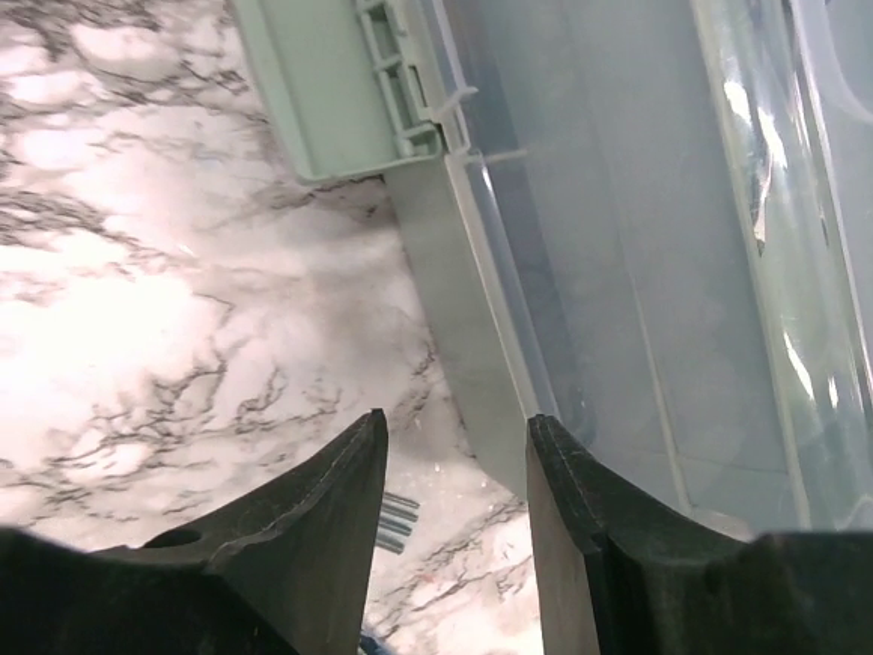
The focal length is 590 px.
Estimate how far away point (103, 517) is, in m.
0.25
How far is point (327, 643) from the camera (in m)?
0.09
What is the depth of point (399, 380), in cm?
31.0
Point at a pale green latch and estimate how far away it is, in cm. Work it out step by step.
Position in the image: (333, 60)
Endpoints: (261, 94), (412, 48)
Span in the image = √((412 - 261)² + (94 - 48)²) = 158 px
True span ≈ 5.3 cm
Depth = focal length × true span / span in the image = 590 × 5.3 / 158 = 19.8 cm
